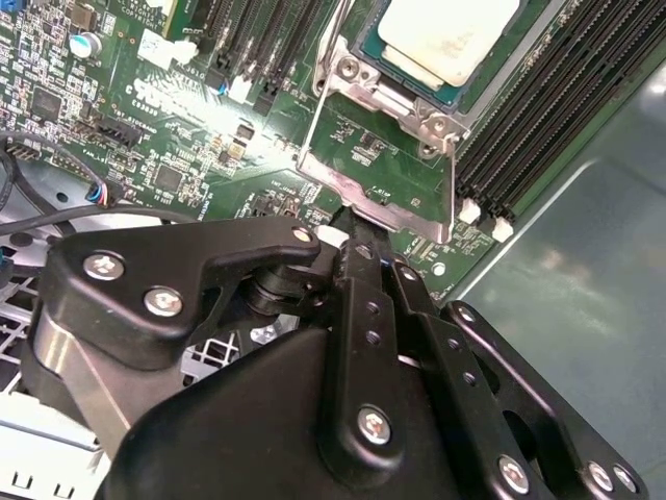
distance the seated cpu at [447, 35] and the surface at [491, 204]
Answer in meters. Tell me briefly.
It's about 0.08 m.

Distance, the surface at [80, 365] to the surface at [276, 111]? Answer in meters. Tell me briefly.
I'd say 0.14 m.

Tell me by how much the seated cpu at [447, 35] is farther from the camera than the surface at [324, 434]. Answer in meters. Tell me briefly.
Roughly 0.10 m.

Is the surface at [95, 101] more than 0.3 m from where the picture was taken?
no

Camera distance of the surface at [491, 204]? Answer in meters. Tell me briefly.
It's about 0.19 m away.

